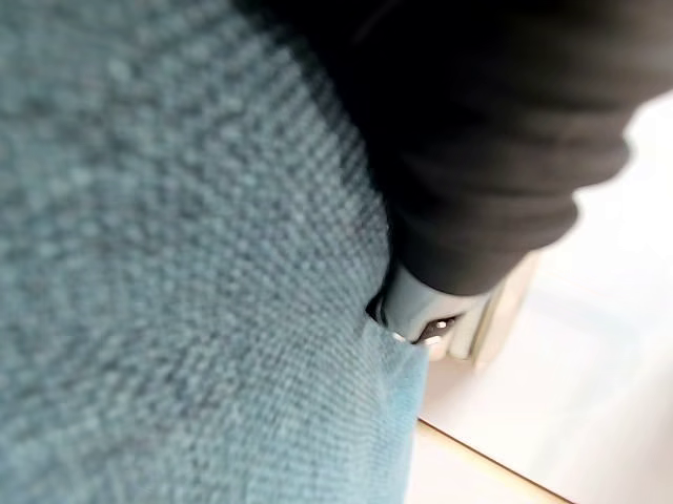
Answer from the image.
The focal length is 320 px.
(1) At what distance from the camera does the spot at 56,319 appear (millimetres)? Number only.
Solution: 67
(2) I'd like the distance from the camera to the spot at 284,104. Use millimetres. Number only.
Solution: 63
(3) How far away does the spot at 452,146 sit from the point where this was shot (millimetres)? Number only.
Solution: 64
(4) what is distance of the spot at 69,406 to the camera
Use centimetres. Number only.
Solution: 7.1
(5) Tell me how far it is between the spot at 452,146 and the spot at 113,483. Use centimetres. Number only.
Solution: 11.3
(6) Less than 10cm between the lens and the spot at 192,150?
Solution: yes
